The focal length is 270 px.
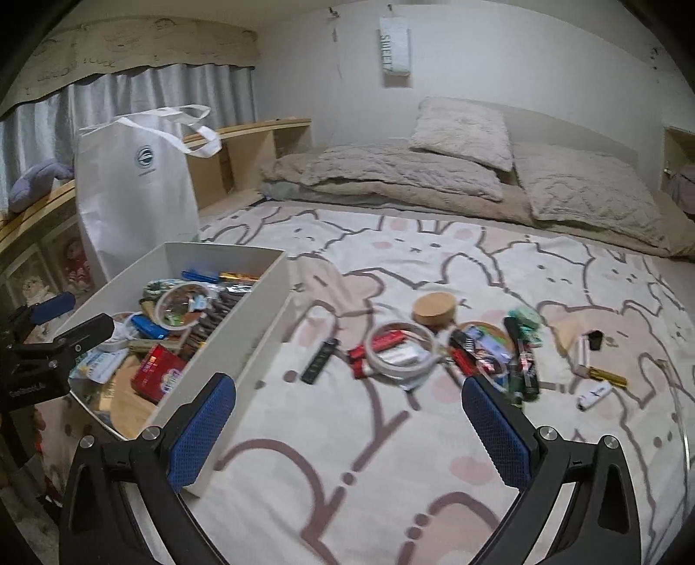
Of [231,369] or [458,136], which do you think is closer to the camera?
[231,369]

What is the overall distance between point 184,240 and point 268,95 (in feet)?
3.716

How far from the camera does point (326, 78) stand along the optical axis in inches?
38.13

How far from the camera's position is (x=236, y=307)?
0.255 m

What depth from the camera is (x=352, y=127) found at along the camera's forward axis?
3.616ft

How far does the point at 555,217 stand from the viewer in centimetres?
63.6

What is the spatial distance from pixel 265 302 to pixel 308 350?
0.308 feet

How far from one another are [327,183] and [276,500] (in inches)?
34.09

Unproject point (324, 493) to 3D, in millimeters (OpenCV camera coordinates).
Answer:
(-24, 180, 201)

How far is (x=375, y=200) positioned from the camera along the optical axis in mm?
837

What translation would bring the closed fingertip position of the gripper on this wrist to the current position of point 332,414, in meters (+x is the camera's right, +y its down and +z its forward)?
(-0.020, 0.091, 0.148)

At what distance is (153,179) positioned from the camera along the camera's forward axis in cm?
35.9

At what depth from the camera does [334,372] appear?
32.9 centimetres

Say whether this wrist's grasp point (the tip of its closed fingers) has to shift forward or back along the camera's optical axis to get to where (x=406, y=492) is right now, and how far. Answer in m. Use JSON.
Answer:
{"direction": "forward", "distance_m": 0.065}

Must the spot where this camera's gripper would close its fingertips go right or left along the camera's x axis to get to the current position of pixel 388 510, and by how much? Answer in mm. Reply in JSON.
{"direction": "right", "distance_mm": 34}

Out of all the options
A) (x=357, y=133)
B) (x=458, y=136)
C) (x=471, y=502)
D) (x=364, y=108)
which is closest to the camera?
(x=471, y=502)

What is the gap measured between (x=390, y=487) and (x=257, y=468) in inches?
5.23

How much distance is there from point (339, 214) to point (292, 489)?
0.695 meters

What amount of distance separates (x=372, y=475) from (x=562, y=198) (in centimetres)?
91.8

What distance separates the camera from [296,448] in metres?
0.244

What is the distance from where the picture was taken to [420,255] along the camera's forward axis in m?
0.554

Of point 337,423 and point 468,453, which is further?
point 337,423

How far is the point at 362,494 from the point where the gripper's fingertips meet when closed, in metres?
0.158

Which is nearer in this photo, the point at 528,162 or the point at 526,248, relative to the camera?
the point at 526,248

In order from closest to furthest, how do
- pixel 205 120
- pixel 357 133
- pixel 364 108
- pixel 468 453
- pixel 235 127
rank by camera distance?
pixel 468 453 < pixel 235 127 < pixel 205 120 < pixel 364 108 < pixel 357 133

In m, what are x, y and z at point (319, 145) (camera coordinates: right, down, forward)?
(-0.157, -0.787, 1.209)

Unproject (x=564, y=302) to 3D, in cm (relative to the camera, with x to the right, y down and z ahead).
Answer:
(40.9, 0.6, 39.0)
